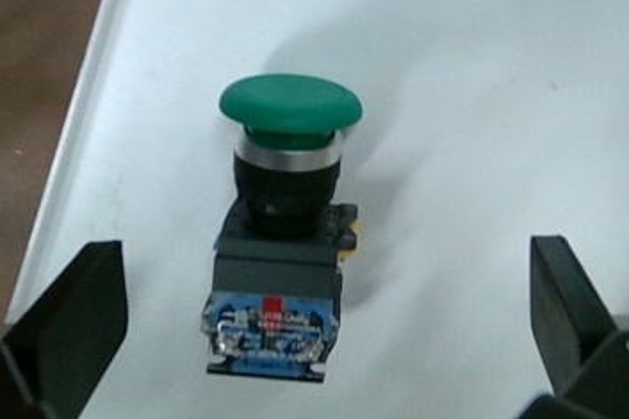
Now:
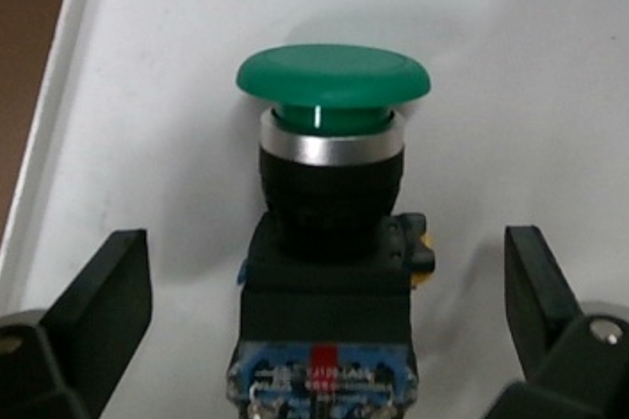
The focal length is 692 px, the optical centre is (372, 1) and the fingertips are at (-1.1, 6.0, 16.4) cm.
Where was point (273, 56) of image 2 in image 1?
[246, 86]
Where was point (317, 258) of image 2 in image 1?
[269, 235]
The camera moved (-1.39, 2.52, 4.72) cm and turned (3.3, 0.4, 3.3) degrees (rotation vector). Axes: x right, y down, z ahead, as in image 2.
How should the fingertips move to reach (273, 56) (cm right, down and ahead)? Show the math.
Match in image 1: (246, 86)
Lens distortion: small
Without the rotation = (246, 86) rotated by (-3.3, -0.4, -3.3) degrees = (246, 134)
Shift in y = 134 − 56 = 78 px
Pixels from centre = 134 − 1 = 133 px
Depth = (focal length × move down − pixels from centre × move ahead) / shift = (692 × 2.52 − 133 × 4.72) / 78 = (1743.84 − 627.76) / 78 = 1116.08 / 78 = 14.3 cm
Right of the camera = (x − centre x) × depth / focal length = (273 − 372) × 14.3 / 692 = -2.0 cm
Down from the camera = (y − centre y) × depth / focal length = (56 − 1) × 14.3 / 692 = 1.1 cm
From the fingertips = (right, down, depth) − fingertips = (-2.0, 1.1, 14.3) − (-1.1, 6.0, 16.4) = (-0.9, -4.9, -2.1) cm
Would closing now pinch that exact spot? no
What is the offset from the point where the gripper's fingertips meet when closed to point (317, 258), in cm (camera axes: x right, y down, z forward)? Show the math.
Match in image 1: (269, 235)
Lens distortion: small
Without the rotation = (269, 235) rotated by (-3.3, -0.4, -3.3) degrees = (277, 286)
Shift in x = 277 − 317 = -40 px
Pixels from centre = 277 − 372 = -95 px
Depth = (focal length × move right − pixels from centre × move ahead) / shift = (692 × (-1.39) − (-95) × 4.72) / (-40) = (-961.88 − (-448.4)) / (-40) = -513.48 / (-40) = 12.8 cm
Right of the camera = (x − centre x) × depth / focal length = (317 − 372) × 12.8 / 692 = -1.0 cm
Down from the camera = (y − centre y) × depth / focal length = (258 − 1) × 12.8 / 692 = 4.8 cm
From the fingertips = (right, down, depth) − fingertips = (-1.0, 4.8, 12.8) − (-1.1, 6.0, 16.4) = (0.1, -1.2, -3.6) cm
Would closing now pinch that exact spot? maybe
